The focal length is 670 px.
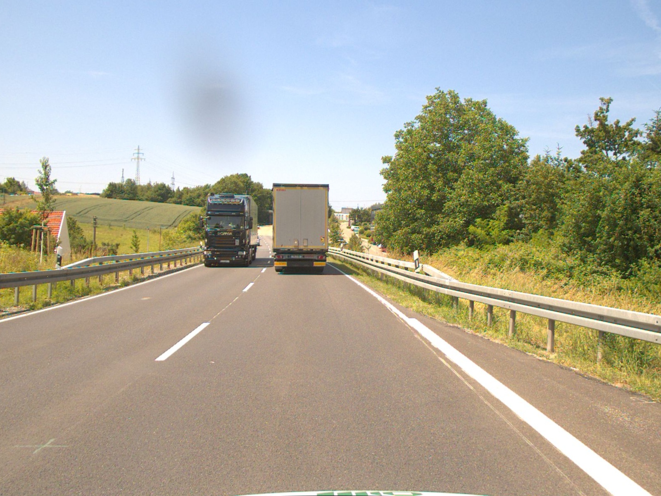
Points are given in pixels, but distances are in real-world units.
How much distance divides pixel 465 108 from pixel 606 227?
23.0 meters

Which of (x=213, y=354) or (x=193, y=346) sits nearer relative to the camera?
(x=213, y=354)

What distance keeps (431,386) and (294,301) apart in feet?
33.2

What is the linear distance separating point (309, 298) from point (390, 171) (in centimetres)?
3155

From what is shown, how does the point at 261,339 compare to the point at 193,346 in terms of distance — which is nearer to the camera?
the point at 193,346

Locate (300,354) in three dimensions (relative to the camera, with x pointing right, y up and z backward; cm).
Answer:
(-43, -143, -944)

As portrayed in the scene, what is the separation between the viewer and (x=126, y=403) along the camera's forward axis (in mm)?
6541

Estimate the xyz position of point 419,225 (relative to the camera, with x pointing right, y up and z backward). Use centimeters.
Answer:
(603, 150, -4536)

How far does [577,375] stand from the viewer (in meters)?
8.14

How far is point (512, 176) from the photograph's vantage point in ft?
148

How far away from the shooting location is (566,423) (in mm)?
5946

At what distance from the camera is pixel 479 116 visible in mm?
46905

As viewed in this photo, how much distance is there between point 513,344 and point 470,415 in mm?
4605

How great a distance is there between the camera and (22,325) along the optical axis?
12.6 meters

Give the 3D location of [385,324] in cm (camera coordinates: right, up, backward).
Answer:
(107, -142, -1294)

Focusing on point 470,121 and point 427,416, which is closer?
point 427,416

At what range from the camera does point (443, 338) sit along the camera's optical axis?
11.2m

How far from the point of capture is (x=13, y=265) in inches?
919

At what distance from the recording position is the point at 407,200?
46.6 metres

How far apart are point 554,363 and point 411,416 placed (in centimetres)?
362

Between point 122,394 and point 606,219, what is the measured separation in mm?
24371

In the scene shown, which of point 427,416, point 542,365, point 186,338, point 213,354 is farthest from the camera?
point 186,338

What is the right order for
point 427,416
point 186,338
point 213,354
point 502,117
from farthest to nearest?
point 502,117 > point 186,338 > point 213,354 > point 427,416
